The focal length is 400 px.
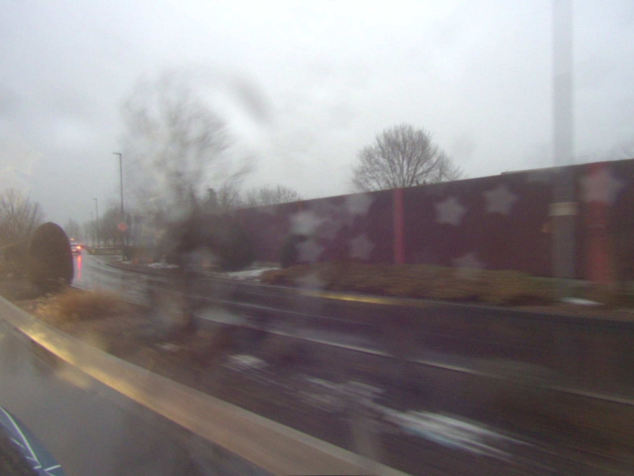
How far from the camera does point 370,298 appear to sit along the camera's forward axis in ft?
31.9

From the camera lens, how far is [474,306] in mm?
8431

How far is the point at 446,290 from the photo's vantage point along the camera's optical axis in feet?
29.3

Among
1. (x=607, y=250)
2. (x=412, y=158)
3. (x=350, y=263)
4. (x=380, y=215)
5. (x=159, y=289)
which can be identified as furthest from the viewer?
(x=412, y=158)

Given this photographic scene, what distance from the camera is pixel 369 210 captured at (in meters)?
14.5

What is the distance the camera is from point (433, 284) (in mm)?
9309

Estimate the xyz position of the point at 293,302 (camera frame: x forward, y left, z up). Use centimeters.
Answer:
(1252, 73, -196)

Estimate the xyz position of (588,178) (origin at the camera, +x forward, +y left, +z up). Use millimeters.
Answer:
(8715, -6165, 1309)

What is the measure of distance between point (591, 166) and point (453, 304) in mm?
4371

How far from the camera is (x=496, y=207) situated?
10.6 meters

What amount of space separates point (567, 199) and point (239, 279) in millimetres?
8035

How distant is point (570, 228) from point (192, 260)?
862 centimetres

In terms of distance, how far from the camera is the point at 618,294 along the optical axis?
693 centimetres

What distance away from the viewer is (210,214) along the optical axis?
5437mm

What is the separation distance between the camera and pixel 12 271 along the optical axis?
17.2 m

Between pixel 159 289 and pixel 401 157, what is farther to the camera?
pixel 401 157

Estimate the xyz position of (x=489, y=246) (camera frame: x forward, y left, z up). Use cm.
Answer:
(1081, -480, -24)

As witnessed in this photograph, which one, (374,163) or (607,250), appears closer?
(607,250)

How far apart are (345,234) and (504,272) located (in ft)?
25.0

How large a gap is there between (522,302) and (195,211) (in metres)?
6.42

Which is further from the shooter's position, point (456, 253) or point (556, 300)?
point (456, 253)

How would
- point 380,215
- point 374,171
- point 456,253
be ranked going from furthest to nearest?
point 374,171
point 380,215
point 456,253

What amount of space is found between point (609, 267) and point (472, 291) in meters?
3.21
